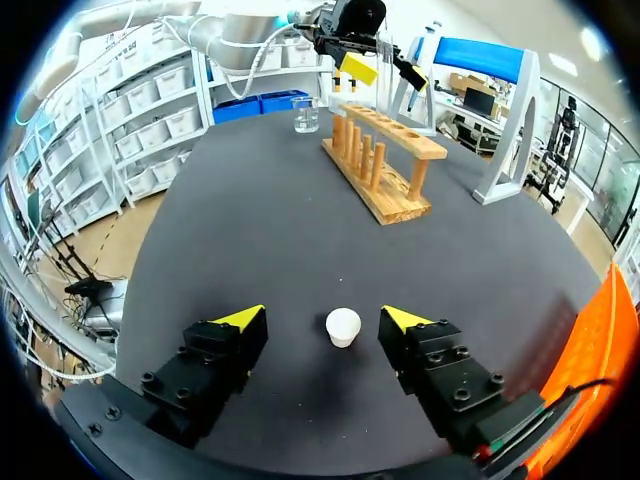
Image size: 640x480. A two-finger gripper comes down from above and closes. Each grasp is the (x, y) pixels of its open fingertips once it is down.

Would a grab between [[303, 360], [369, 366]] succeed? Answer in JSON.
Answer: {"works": false, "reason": "slips"}

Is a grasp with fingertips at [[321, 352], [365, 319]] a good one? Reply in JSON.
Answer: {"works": true}

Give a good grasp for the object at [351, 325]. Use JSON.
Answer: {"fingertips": [[311, 328], [372, 337]]}

